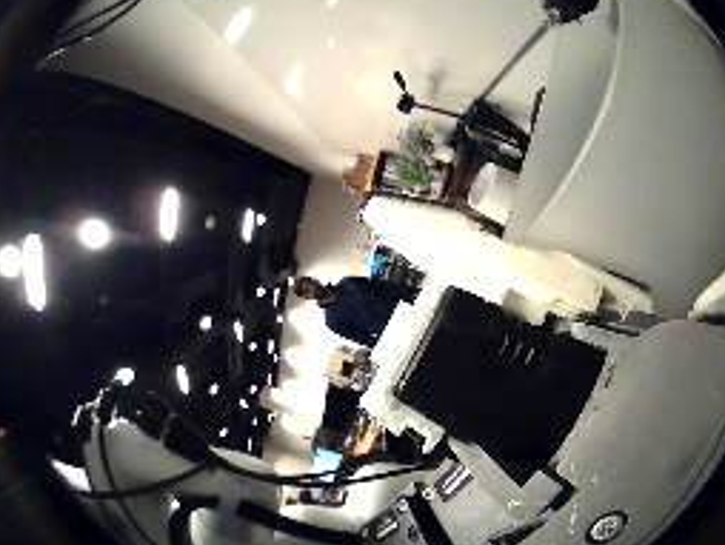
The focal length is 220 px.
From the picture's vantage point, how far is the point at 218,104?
149.5 centimetres

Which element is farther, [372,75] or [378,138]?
[378,138]

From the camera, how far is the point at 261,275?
533.9 cm

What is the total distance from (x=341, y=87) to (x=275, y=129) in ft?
5.126

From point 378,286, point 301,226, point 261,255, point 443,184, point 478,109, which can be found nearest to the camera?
point 478,109

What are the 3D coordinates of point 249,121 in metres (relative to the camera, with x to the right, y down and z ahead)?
(-1.331, -1.673, 1.978)

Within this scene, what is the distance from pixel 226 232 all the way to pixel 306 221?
3.310 m

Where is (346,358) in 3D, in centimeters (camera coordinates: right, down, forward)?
(-55.1, 286.8, 712.6)

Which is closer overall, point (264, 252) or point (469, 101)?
point (469, 101)

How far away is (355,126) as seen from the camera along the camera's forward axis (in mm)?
1672

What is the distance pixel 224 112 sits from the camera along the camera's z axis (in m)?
1.733

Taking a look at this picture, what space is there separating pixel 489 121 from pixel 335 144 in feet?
6.711

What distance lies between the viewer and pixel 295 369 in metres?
7.156

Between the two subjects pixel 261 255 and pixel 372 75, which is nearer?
pixel 372 75

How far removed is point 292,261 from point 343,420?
17.534 feet

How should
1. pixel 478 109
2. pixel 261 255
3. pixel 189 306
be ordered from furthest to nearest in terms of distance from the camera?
pixel 261 255, pixel 189 306, pixel 478 109

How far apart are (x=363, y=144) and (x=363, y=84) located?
1236 millimetres

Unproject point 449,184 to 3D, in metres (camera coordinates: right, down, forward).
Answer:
(0.570, -0.579, 1.291)

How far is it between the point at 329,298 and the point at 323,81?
1488 mm

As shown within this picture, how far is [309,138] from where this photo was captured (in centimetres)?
233.0

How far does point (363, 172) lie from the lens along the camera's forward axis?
8.314 feet

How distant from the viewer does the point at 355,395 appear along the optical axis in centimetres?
249.1

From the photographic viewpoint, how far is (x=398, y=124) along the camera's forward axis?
1.392 metres
